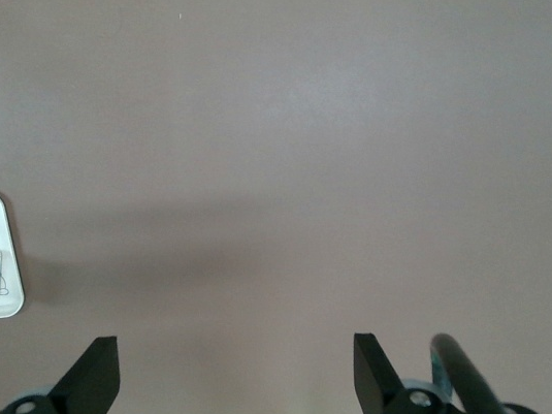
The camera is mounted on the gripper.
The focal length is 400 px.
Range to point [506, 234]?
68.1 centimetres
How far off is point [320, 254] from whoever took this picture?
67.7 centimetres
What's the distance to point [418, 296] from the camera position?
69.5 centimetres
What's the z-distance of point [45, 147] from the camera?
63.1 centimetres
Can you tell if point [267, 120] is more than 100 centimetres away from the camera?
no
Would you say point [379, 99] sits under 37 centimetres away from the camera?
no
